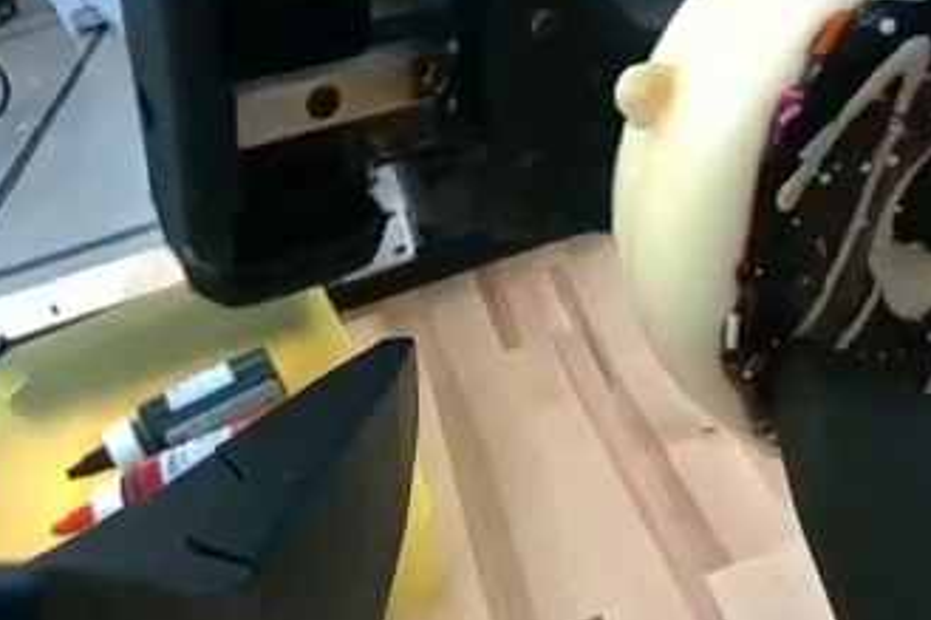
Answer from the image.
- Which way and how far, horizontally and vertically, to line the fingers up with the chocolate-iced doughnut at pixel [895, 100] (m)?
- 0.027 m right and 0.035 m up
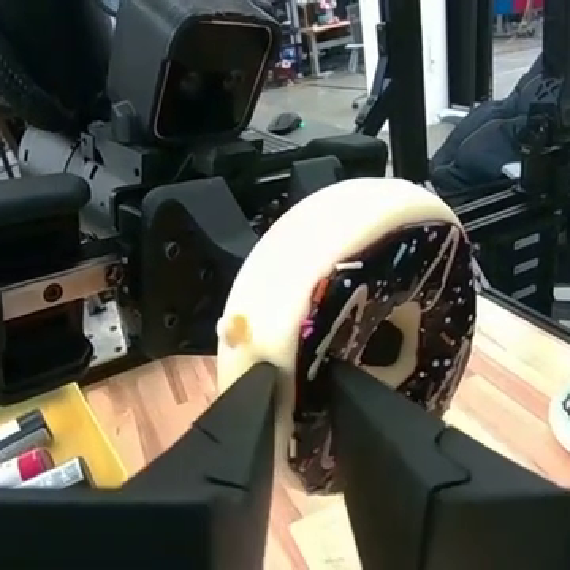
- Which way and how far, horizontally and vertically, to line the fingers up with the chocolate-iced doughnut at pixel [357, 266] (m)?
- 0.009 m right and 0.025 m up
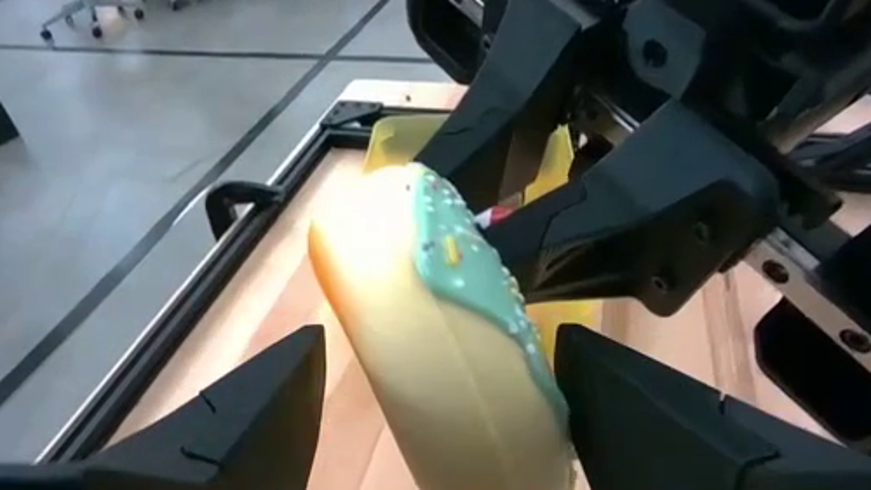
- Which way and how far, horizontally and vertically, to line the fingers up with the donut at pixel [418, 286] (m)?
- 0.006 m left and 0.022 m up
